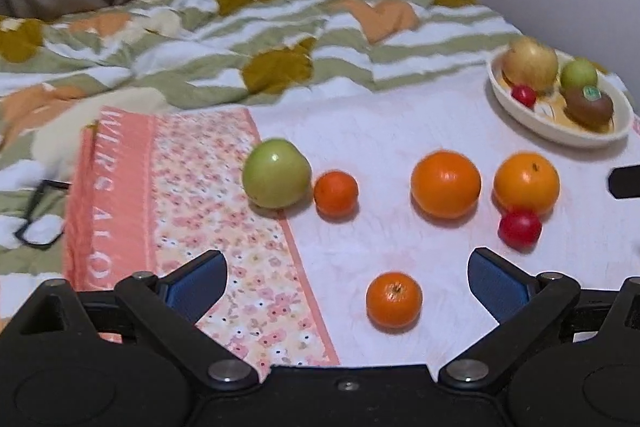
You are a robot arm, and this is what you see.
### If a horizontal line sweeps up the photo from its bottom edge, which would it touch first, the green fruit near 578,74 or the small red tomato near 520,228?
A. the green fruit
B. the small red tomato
B.

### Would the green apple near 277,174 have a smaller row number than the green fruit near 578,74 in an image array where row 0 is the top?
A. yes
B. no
B.

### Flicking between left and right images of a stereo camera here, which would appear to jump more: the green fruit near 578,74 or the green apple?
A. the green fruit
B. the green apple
B.

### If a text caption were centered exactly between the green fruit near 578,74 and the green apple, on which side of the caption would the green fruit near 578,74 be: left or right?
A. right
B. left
A.

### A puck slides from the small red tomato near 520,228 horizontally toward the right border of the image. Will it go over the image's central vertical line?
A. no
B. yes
A.

